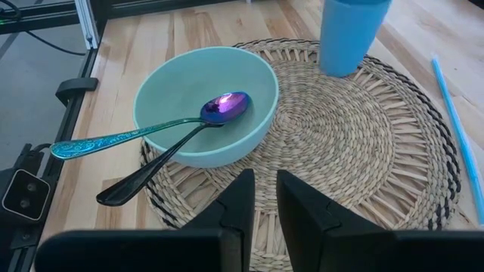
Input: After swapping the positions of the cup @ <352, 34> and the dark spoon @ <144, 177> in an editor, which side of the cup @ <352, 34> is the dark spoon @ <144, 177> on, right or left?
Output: Right
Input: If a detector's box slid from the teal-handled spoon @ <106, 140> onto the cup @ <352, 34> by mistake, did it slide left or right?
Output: Right
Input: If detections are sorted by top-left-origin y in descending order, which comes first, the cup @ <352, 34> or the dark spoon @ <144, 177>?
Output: The dark spoon
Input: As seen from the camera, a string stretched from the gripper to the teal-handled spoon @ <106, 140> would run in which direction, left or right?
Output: Left
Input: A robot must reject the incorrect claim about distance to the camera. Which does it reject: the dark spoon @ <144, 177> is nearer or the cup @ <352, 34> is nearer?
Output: The cup is nearer
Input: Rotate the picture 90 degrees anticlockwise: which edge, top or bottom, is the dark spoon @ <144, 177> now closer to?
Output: Bottom
